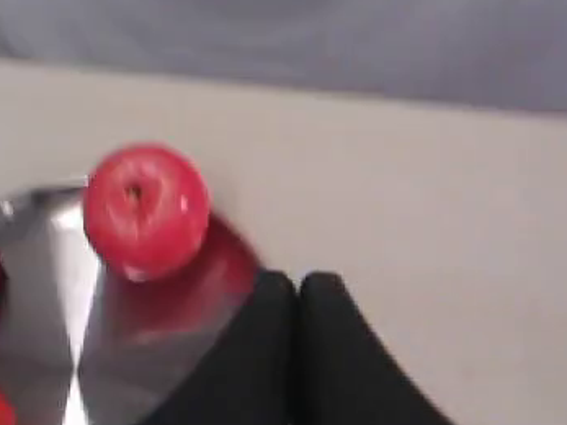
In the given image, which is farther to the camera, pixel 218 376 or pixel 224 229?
pixel 224 229

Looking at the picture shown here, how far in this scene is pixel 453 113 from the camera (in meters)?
0.655

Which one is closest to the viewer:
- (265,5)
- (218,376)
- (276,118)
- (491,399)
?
(218,376)

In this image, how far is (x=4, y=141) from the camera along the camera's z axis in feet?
2.080

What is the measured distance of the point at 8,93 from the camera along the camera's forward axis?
2.171ft

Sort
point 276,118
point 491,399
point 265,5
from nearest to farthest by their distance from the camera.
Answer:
point 491,399
point 276,118
point 265,5

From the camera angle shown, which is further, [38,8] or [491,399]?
[38,8]

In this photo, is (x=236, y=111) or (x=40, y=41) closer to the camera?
(x=236, y=111)

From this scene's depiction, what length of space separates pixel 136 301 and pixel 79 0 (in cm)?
69.1

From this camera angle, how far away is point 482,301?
1.857 feet

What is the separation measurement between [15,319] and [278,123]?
9.67 inches

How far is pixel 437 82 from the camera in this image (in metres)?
1.155

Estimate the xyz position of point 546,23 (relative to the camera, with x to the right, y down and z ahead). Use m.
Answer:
(0.346, -0.248, 1.048)

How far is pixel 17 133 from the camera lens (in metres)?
0.639

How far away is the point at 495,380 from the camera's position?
1.761 ft

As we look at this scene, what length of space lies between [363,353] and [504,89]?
1.118m

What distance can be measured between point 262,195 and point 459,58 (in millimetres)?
603

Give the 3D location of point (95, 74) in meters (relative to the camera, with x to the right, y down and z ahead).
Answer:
(-0.159, -0.117, 0.674)

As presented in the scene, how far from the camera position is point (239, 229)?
0.591m

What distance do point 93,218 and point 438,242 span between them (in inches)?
9.68

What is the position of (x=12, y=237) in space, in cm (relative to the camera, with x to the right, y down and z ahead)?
(-19.2, 1.7, 57.6)

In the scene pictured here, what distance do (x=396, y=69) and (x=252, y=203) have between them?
0.604 metres

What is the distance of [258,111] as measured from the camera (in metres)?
0.653
